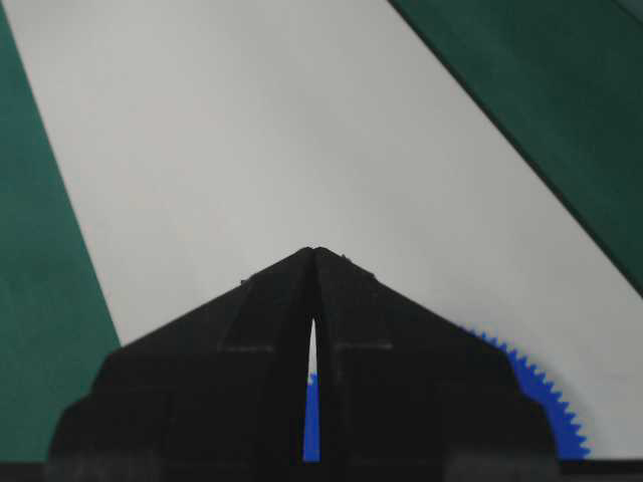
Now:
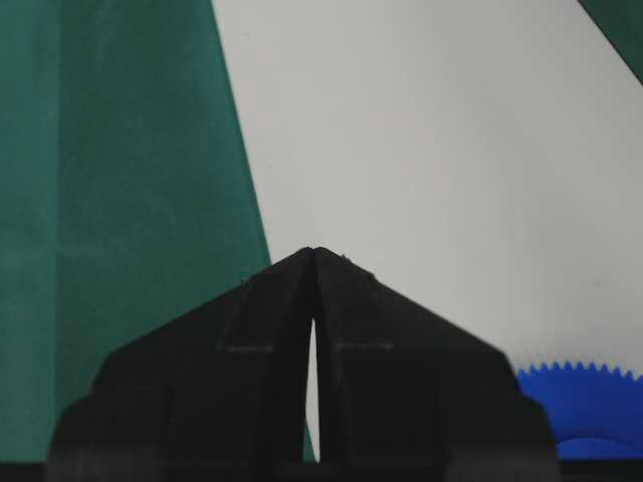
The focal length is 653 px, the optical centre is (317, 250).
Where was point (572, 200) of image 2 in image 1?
[408, 216]
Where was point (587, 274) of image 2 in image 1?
[431, 289]
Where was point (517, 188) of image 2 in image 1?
[357, 213]
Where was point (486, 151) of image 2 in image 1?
[323, 179]
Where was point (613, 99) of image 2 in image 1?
[433, 107]
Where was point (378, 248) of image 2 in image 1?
hidden
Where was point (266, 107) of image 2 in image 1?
[100, 168]
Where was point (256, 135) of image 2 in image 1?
[94, 199]
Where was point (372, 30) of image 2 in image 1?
[195, 69]
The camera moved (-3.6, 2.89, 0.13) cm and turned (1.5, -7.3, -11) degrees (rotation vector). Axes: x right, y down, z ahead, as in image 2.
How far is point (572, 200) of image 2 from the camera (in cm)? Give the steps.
Same point in image 1: (408, 216)
Lens distortion: small
With the camera's turn undone = (408, 216) rotated by (-1.5, 7.3, 11) degrees = (498, 259)
Disparity in x = 498 - 572 = -74 px
Pixels from centre = 498 - 317 = 181 px
Depth = (focal length * move right - pixels from centre * move ahead) / disparity = (653 * (-3.6) - 181 * 0.13) / (-74) = (-2350.8 - 23.53) / (-74) = -2374.33 / (-74) = 32.1 cm
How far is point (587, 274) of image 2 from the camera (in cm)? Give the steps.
Same point in image 1: (431, 289)
Lens distortion: small
With the camera's turn undone = (431, 289) rotated by (-1.5, 7.3, 11) degrees = (507, 337)
Disparity in x = 507 - 587 = -80 px
Pixels from centre = 507 - 317 = 190 px
Depth = (focal length * move right - pixels from centre * move ahead) / disparity = (653 * (-3.6) - 190 * 0.13) / (-80) = (-2350.8 - 24.7) / (-80) = -2375.5 / (-80) = 29.7 cm
